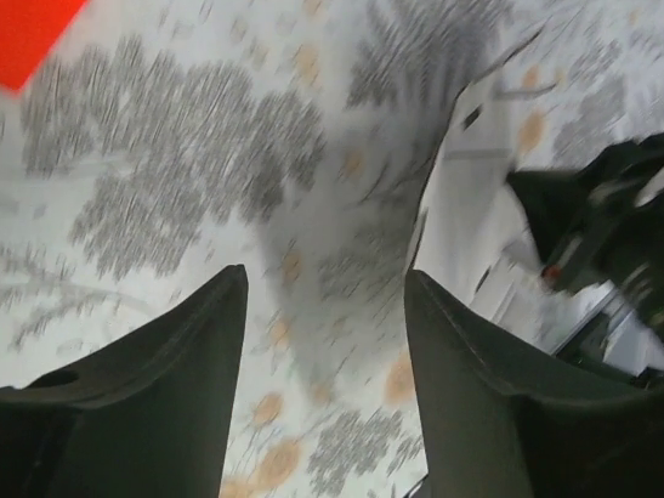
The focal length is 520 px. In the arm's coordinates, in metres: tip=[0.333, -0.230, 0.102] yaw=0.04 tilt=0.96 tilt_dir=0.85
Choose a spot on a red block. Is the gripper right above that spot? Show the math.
Red block: pixel (1, 27)
Spot straight below the gripper: (173, 220)
Error right in the image ~ -0.056 m
Error up in the image ~ 0.069 m
Image right, in the arm's axes = (cos(yaw), sin(yaw)) = (cos(0.04), sin(0.04)) = (0.999, 0.040)
Image up, in the arm's axes = (-sin(yaw), cos(yaw)) = (-0.040, 0.999)
Move = error right * image right + error up * image up = -0.056 * (0.999, 0.040) + 0.069 * (-0.040, 0.999) = (-0.059, 0.067) m
Target = tip + move = (0.333, -0.230) + (-0.059, 0.067) = (0.274, -0.163) m
Length of the move = sqrt((-0.059)**2 + 0.067**2) = 0.089 m
Lined up (within 0.02 m)? 0.089 >= 0.02, so no
